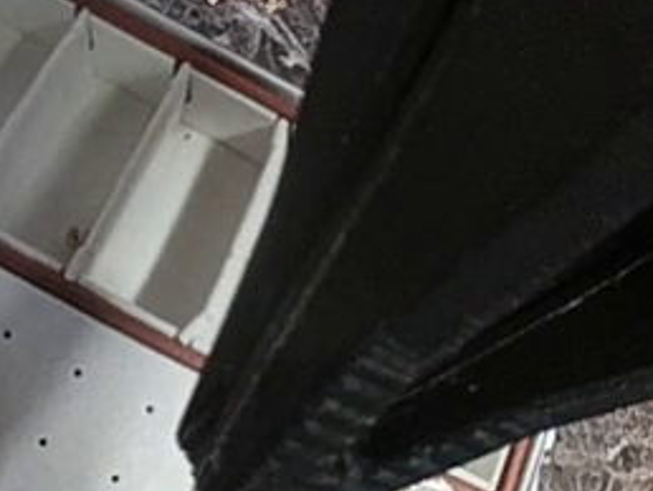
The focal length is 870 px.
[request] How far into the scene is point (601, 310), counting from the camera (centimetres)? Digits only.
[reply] 9.3
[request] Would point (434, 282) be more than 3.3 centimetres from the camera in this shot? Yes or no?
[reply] Yes.
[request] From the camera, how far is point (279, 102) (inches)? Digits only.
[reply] 7.3
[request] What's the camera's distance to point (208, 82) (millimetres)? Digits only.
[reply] 181
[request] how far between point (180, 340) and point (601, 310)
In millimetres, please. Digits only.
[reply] 90
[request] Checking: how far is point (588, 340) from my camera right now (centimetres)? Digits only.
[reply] 9.2
